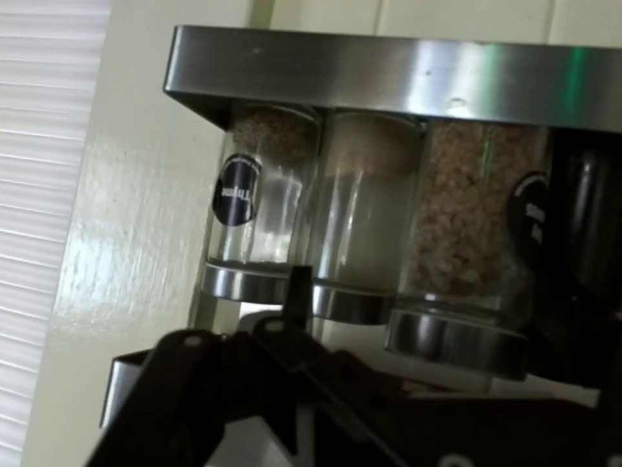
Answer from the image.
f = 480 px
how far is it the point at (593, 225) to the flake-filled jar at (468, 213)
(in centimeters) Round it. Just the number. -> 5
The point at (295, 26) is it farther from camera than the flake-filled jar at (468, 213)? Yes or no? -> yes
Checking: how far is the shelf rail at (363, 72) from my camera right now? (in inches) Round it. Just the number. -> 6
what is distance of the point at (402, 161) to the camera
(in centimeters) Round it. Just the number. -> 20
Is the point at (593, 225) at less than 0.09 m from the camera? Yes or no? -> no
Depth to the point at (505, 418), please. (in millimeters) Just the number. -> 88
